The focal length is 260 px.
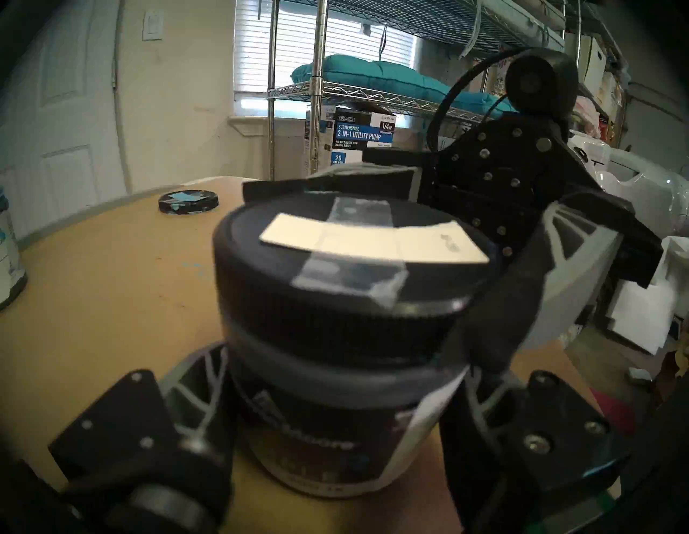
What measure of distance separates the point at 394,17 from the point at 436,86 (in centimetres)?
41.4

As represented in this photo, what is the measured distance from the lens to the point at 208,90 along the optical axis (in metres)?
0.83

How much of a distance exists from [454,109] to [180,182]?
3.309 ft

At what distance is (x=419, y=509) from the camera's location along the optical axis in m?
0.07

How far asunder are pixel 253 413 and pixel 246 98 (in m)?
1.21

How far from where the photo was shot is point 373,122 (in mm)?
715

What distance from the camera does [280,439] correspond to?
6.4cm

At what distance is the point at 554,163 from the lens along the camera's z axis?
0.10 meters

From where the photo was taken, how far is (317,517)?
0.07 metres

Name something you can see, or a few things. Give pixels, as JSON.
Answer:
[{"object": "paint jar", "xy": [327, 428]}]

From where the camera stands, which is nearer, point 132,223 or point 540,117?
point 540,117

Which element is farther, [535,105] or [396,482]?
[535,105]

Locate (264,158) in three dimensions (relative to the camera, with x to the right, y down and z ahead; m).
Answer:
(-0.322, -0.437, 1.040)

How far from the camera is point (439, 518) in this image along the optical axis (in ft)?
0.23

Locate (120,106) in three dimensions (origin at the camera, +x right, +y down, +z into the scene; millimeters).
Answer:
(-763, -545, 717)

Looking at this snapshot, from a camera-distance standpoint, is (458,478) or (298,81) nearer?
(458,478)

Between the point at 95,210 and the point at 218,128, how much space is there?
81.3 cm

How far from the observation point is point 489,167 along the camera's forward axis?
122mm
